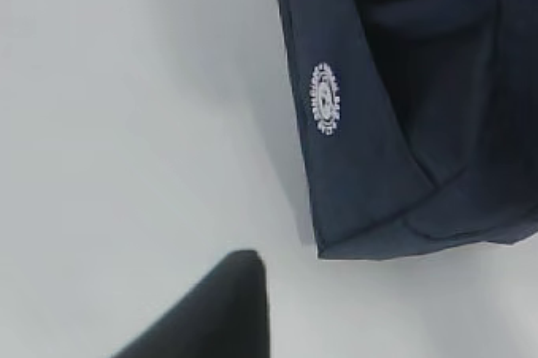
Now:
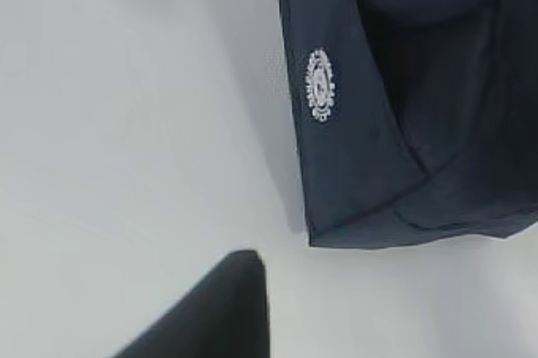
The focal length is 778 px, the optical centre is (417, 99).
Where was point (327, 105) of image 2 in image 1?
[333, 118]
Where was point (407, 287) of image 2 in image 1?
[410, 299]
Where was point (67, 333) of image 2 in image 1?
[71, 345]
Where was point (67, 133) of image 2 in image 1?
[72, 144]
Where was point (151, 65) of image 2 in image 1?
[156, 76]
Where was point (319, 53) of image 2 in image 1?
[323, 66]
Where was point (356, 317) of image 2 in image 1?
[359, 330]
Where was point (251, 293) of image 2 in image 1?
on the gripper
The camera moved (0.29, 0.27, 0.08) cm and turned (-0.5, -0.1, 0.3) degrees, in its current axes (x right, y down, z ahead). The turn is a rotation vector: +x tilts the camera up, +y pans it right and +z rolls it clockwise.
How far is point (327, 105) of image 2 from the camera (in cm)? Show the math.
In image 1: (333, 118)
Lens distortion: small
Without the rotation = (333, 118) rotated by (0.5, 0.1, -0.3) degrees = (334, 112)
Disparity in x = 334 - 327 = 7 px, too small to triangulate
Depth: about 33.9 cm
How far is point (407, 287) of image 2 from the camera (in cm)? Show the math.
In image 1: (410, 299)
Lens distortion: small
Without the rotation = (410, 299) rotated by (0.5, 0.1, -0.3) degrees = (412, 292)
Disparity in x = 412 - 407 = 5 px, too small to triangulate
Depth: about 41.4 cm
